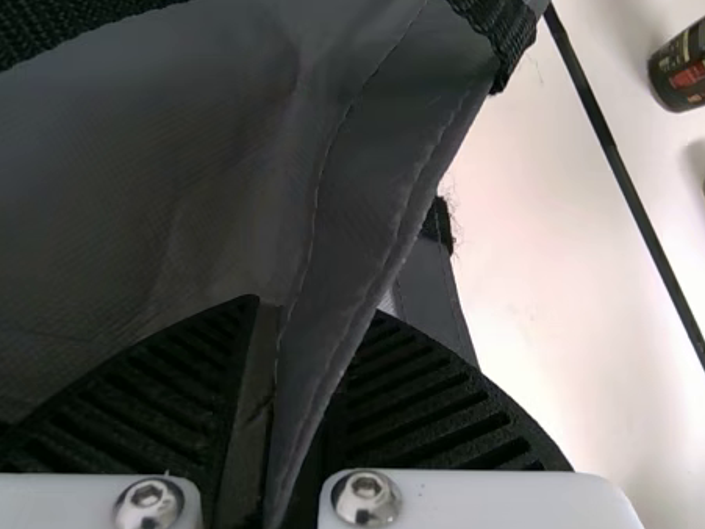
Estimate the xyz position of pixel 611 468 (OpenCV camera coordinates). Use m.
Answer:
(0.180, 0.141, 0.425)

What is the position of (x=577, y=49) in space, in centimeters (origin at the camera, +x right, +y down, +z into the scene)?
(18.7, -17.9, 50.8)

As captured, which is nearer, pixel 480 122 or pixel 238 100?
pixel 238 100

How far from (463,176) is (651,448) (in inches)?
9.59

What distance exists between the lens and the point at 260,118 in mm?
221

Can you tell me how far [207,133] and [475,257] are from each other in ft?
0.777

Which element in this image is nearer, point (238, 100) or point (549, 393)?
point (238, 100)

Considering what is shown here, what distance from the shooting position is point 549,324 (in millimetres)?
425

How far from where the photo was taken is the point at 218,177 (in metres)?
0.216

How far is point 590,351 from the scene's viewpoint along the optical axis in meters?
0.439

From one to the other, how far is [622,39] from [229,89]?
45.2 centimetres

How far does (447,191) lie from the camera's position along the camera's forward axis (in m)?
0.406

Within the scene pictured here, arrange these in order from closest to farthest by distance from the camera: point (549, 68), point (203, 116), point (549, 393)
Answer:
point (203, 116) < point (549, 393) < point (549, 68)

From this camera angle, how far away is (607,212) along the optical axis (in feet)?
1.578

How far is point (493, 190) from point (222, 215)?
0.260 metres

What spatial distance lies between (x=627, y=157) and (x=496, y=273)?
0.618 ft

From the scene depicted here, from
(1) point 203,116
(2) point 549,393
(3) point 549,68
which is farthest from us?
(3) point 549,68

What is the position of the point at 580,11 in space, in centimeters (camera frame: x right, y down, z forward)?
(19.5, -21.6, 52.1)

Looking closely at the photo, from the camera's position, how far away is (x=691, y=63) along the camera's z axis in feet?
1.684

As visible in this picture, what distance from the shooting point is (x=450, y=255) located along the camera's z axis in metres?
0.395

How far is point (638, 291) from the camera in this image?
47.8cm

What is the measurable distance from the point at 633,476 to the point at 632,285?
14.1 cm
